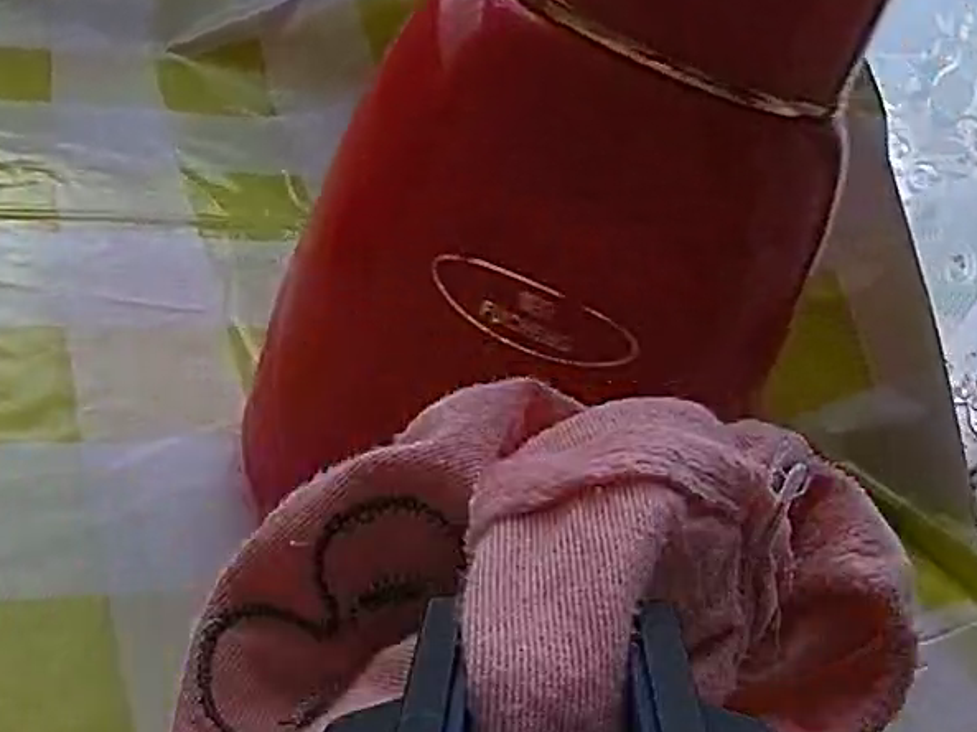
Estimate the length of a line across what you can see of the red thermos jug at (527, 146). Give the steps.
True size ≈ 10.8 cm
Opposite edges: (373, 83), (810, 263)
Apparent size = √((810 − 373)² + (263 − 83)²) = 473 px
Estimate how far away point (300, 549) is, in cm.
12.7
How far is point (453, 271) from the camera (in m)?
0.21
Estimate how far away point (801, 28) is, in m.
0.20
